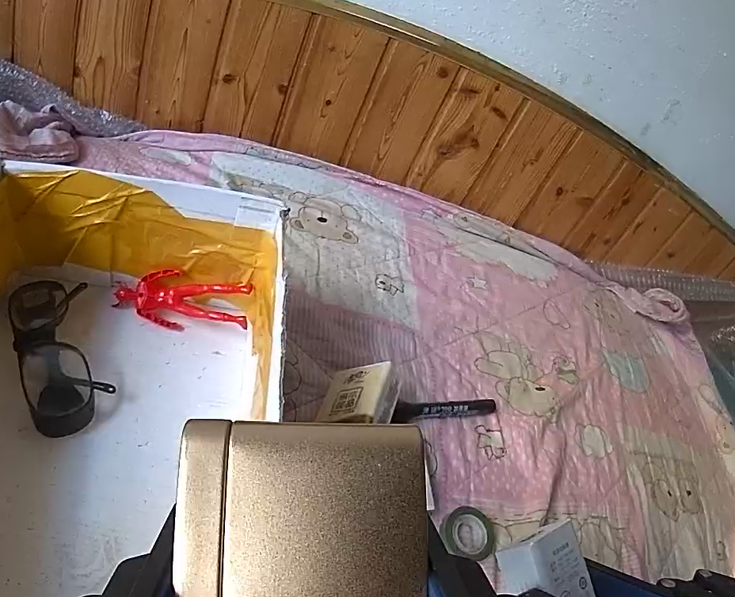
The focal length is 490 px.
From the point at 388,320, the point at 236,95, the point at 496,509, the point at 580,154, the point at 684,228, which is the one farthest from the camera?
the point at 684,228

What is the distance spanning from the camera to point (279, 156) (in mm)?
599

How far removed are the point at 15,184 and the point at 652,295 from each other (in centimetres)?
91.0

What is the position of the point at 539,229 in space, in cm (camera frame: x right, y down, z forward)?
(26.7, -11.4, 72.2)

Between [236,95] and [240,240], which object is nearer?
[240,240]

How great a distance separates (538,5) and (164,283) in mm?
526

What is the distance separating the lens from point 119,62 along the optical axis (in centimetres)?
49.8

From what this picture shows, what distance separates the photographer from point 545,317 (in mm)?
622

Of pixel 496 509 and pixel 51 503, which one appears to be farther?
pixel 496 509

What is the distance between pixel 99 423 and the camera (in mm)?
299

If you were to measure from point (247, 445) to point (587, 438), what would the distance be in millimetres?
504

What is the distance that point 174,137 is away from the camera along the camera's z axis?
0.565 m

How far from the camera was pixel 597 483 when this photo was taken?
455mm

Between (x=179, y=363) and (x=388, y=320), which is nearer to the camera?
(x=179, y=363)

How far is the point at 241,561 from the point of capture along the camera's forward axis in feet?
0.261

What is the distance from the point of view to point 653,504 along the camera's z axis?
47.3 centimetres

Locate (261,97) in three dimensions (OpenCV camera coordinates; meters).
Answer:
(-0.121, -0.254, 0.562)

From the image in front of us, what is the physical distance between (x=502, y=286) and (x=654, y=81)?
382 mm

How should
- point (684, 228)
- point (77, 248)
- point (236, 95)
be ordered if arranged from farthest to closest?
1. point (684, 228)
2. point (236, 95)
3. point (77, 248)

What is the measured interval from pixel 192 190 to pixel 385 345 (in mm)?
231

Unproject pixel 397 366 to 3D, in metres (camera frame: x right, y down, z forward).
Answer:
(0.029, 0.062, 0.448)

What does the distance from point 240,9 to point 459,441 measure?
0.515 meters

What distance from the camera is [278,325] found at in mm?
266
